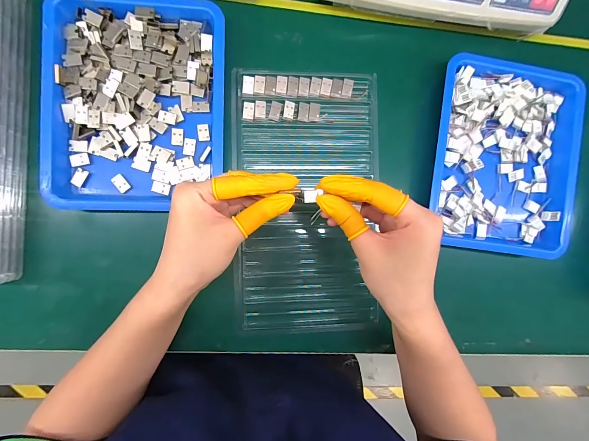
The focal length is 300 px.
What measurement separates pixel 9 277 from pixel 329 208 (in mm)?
324

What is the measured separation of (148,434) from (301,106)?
0.327m

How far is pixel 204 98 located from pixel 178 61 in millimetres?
43

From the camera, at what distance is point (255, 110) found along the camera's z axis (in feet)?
1.079

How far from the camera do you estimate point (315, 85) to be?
0.336 meters

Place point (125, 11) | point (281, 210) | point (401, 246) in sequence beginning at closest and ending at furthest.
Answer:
point (401, 246) < point (281, 210) < point (125, 11)

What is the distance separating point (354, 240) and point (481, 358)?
2.003 m

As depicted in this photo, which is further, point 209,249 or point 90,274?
point 90,274

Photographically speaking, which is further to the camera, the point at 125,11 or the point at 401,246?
the point at 125,11

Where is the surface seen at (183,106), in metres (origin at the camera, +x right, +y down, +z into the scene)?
(-0.119, -0.123, 0.321)

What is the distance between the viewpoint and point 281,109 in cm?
33.2

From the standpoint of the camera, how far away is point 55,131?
0.981 feet

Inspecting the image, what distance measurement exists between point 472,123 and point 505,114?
0.043 meters

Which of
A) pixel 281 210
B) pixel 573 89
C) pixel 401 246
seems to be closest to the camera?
pixel 401 246

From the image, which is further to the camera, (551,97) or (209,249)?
(551,97)

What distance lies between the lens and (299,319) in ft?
1.137

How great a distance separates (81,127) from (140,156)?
63 mm

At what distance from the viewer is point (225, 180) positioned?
0.228 metres

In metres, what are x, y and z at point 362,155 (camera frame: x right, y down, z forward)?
(0.079, -0.075, 0.346)

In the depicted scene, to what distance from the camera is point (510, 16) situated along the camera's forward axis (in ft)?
1.098

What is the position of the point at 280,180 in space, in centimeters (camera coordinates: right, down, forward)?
(-1.1, -3.1, 23.5)

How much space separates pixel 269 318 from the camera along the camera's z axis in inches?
13.28

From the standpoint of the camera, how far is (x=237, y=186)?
9.04 inches
